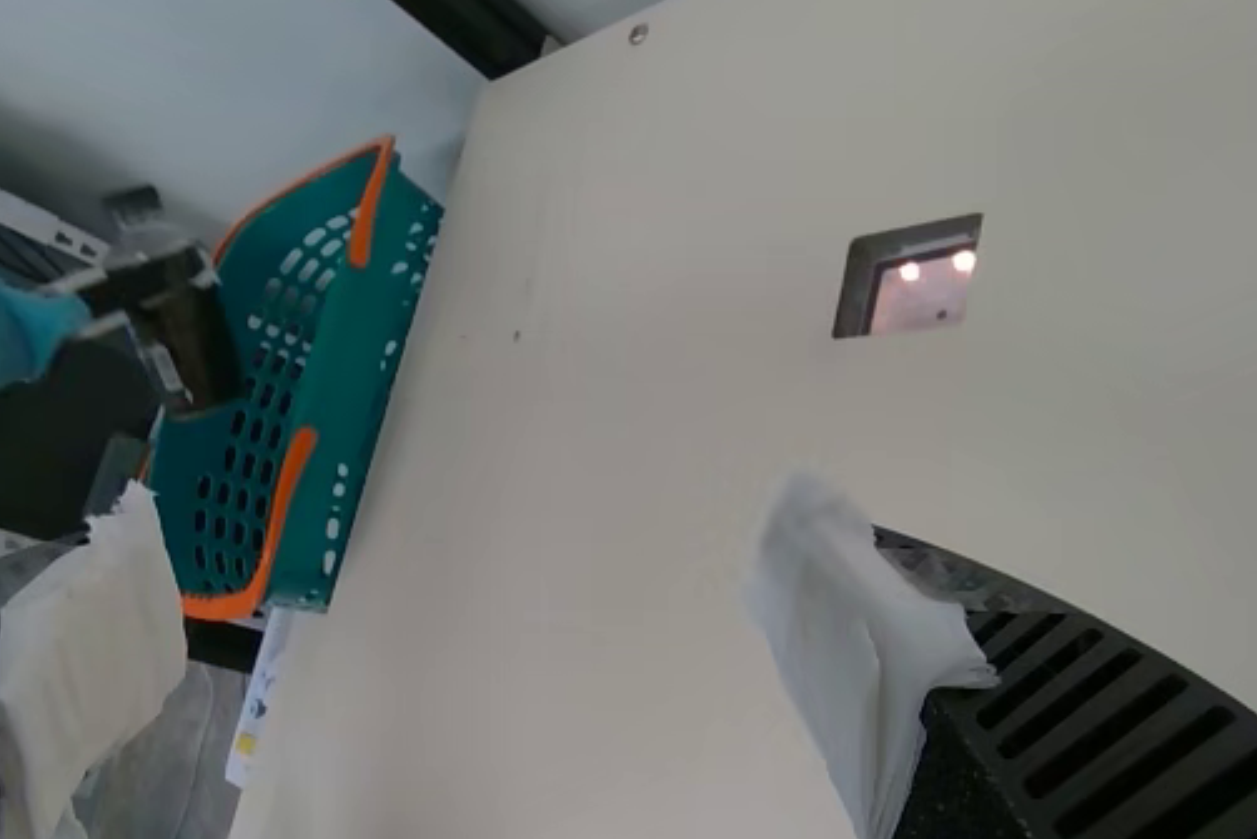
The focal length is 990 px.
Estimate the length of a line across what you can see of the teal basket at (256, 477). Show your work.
Real span: about 38.7 cm
Edges: (215, 620), (349, 155)
Span in pixels = sqrt((349 - 215)^2 + (620 - 155)^2) = 484 px
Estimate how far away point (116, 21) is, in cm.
89.1
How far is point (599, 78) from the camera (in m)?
0.63
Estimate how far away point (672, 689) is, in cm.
46.1
